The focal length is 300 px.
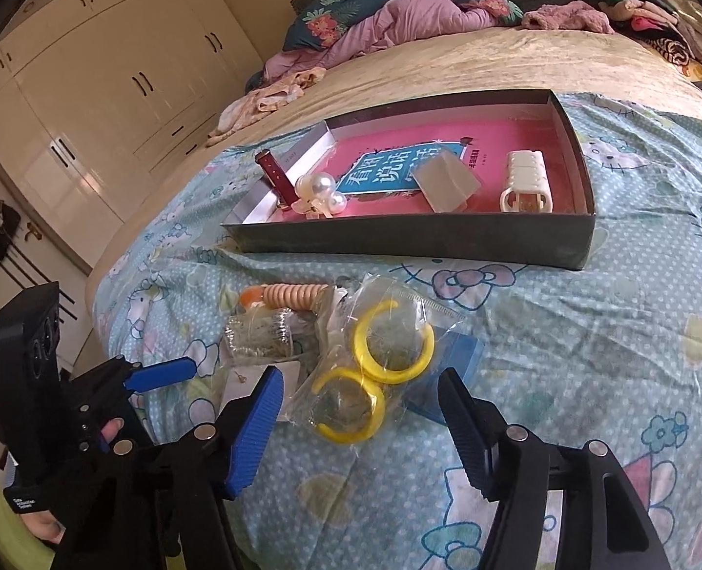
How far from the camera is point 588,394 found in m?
0.10

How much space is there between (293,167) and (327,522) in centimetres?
35.1

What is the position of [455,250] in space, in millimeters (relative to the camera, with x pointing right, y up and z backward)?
(61, 21, -168)

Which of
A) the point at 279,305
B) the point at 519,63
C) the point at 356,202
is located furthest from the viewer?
the point at 519,63

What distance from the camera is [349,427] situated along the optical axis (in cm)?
12.2

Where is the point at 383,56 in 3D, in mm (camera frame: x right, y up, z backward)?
(116, 871, -894)

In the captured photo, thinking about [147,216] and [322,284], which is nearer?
[322,284]

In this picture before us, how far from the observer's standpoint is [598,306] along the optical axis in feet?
0.38

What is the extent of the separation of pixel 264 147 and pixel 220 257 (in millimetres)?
354

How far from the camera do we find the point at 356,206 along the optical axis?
0.26 metres

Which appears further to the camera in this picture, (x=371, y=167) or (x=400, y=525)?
(x=371, y=167)

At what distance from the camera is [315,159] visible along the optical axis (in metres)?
0.37

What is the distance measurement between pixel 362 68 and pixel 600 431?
1.10m

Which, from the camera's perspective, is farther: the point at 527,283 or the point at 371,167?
the point at 371,167

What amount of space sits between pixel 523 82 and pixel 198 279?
54.0cm

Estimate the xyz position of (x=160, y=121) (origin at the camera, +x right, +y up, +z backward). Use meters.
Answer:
(-1.447, 1.254, -1.680)

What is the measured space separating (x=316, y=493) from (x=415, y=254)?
0.499 feet

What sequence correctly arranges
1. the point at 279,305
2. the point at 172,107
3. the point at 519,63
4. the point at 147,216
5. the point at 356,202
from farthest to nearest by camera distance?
the point at 172,107 > the point at 147,216 > the point at 519,63 > the point at 356,202 > the point at 279,305

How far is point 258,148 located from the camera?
0.56 m

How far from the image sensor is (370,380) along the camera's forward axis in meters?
0.12

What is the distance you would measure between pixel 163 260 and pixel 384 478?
0.42 meters

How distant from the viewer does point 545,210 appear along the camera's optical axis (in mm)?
123

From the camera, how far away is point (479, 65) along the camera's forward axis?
450mm
